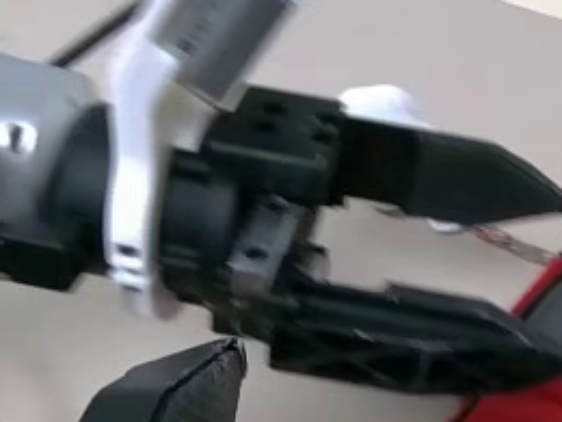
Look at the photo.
> Looking at this photo, what's the depth of the point at (409, 202) in millimetres?
287 millimetres.
> Looking at this photo, what's the depth of the point at (83, 104) in millimetres?
260 millimetres.
> Looking at this photo, what's the depth of the point at (158, 299) in millimetres?
251 millimetres.
> Looking at this photo, what's the depth of the point at (234, 11) in millimetres?
210 millimetres.
> Looking at this photo, what's the depth of the point at (392, 386) in millimetres?
249 millimetres.
> Looking at this photo, what's the depth of the point at (273, 323) in millimetres?
235 millimetres.
> What's the spatial distance between the point at (234, 11) and the point at (513, 167) in millimetres?
116 millimetres.
> So how far is the point at (273, 323) from the point at (409, 202) in millimetres?
77 millimetres.
